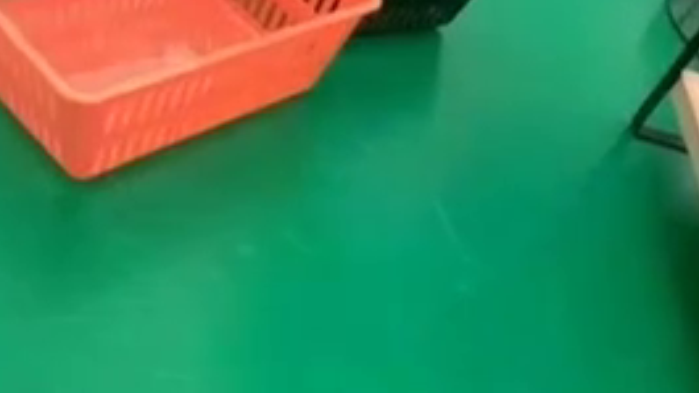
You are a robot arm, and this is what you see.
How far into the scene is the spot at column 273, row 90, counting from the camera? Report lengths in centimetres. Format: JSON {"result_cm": 37.4}
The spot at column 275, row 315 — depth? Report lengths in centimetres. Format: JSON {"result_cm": 31.5}
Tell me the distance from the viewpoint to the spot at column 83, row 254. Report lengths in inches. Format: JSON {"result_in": 12.1}
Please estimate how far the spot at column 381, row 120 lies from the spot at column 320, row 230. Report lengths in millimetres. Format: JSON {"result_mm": 81}
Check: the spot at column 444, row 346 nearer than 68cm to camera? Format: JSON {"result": true}
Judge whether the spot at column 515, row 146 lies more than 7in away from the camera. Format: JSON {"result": true}
